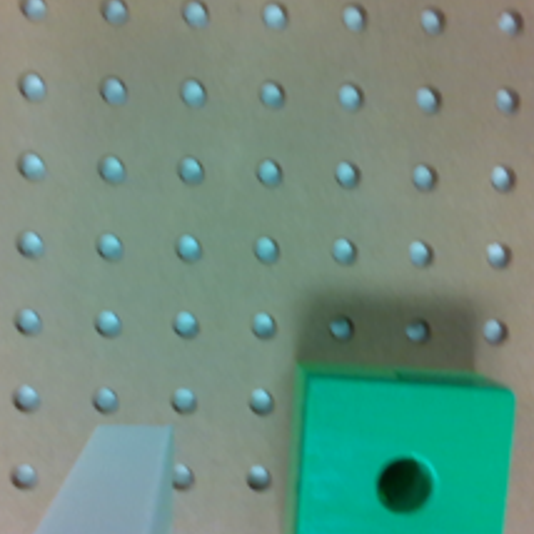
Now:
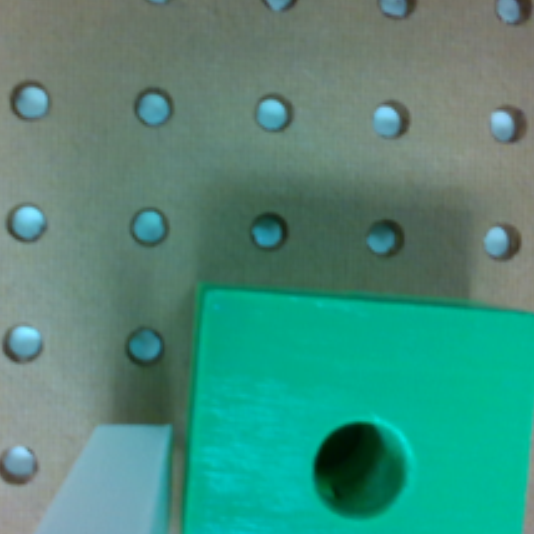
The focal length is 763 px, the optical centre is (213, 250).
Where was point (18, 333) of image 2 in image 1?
[180, 394]
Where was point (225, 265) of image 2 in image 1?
[313, 350]
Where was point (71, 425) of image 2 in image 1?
[215, 453]
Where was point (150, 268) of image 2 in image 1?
[265, 352]
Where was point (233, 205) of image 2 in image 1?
[318, 312]
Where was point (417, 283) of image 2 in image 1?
[440, 360]
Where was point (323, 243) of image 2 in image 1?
[377, 335]
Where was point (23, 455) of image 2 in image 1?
[185, 472]
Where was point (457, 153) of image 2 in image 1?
[466, 275]
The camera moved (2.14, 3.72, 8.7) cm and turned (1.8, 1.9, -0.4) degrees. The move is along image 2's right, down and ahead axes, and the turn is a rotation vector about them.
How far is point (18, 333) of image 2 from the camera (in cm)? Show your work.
In image 1: (180, 394)
Lens distortion: small
Without the rotation = (180, 394) rotated by (-1.8, -1.9, 0.4) degrees = (153, 419)
Shift in x = 153 - 18 = 135 px
Pixels from centre = 153 - 213 = -60 px
Depth = (focal length · move right - pixels from centre · move ahead) / shift = (763 · 2.14 - (-60) · 8.7) / 135 = (1632.82 - (-522)) / 135 = 2154.82 / 135 = 16.0 cm
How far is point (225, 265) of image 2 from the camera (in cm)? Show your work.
In image 1: (313, 350)
Lens distortion: small
Without the rotation = (313, 350) rotated by (-1.8, -1.9, 0.4) degrees = (287, 375)
Shift in y = 375 - 265 = 110 px
Pixels from centre = 375 - 250 = 125 px
Depth = (focal length · move down - pixels from centre · move ahead) / shift = (763 · 3.72 - 125 · 8.7) / 110 = (2838.36 - 1087.5) / 110 = 1750.86 / 110 = 15.9 cm
